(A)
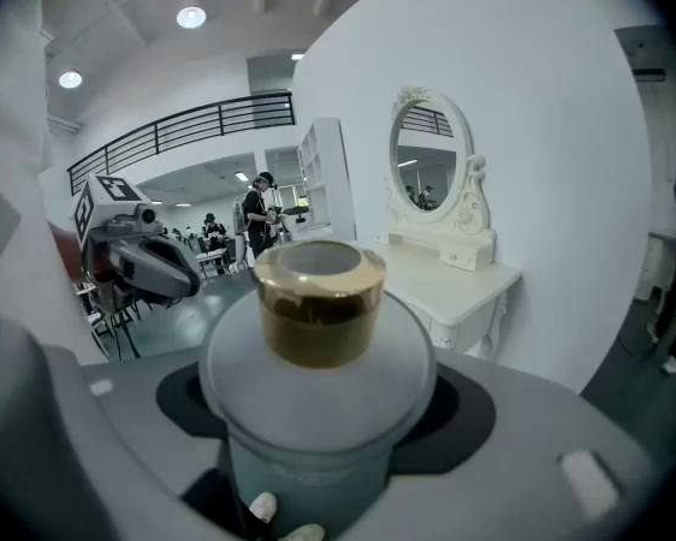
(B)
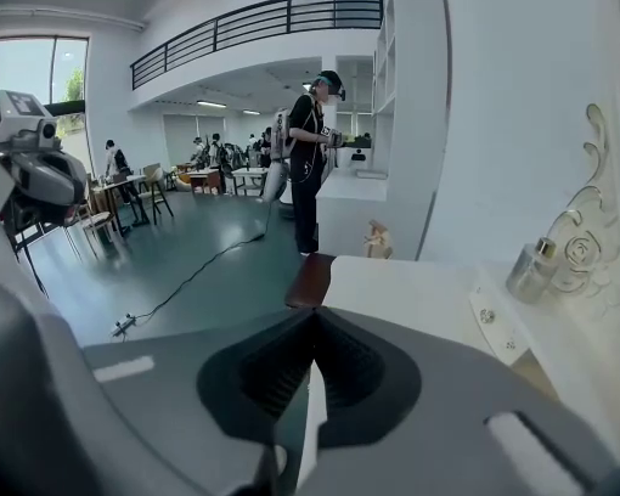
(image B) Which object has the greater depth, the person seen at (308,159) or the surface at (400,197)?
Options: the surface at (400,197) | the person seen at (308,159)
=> the person seen at (308,159)
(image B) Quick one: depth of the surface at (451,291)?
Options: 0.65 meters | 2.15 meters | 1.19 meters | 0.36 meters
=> 0.36 meters
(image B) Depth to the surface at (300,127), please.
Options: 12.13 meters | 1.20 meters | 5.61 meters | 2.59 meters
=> 1.20 meters
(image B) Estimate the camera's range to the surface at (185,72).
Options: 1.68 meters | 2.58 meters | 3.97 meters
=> 2.58 meters
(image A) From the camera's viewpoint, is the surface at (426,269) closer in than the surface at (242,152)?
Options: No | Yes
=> Yes
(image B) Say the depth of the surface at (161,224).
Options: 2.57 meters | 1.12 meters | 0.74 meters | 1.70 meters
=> 2.57 meters
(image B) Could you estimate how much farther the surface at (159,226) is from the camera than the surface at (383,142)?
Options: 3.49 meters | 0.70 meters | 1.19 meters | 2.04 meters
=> 1.19 meters
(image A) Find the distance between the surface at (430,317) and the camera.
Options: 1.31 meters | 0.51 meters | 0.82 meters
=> 0.51 meters
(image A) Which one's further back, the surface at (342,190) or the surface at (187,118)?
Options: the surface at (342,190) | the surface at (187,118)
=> the surface at (187,118)
